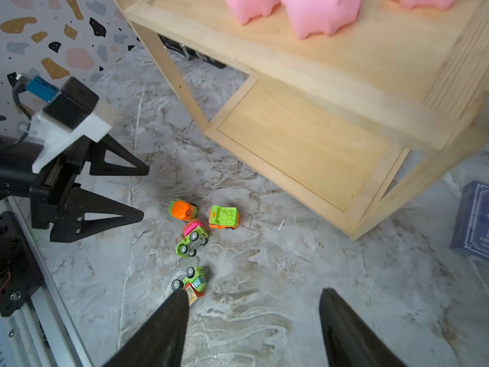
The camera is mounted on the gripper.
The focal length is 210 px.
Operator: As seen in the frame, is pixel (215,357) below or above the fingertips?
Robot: In the frame, pixel (215,357) is below the fingertips.
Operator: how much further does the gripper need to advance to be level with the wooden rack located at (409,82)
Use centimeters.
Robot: Roughly 6.0 cm ahead of the tips.
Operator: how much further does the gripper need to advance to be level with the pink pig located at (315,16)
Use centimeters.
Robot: Roughly 9.5 cm ahead of the tips.
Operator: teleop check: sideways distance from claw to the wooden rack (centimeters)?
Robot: Probably 8.3 cm to the right.
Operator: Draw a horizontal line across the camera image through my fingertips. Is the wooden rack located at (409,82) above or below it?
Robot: The wooden rack located at (409,82) appears above the fingertips in the camera image.
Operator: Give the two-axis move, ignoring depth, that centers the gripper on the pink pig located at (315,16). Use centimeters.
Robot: Adjust 3.6 cm to the right and 11.7 cm up.
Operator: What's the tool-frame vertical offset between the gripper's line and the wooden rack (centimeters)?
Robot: Should be 8.3 cm up.
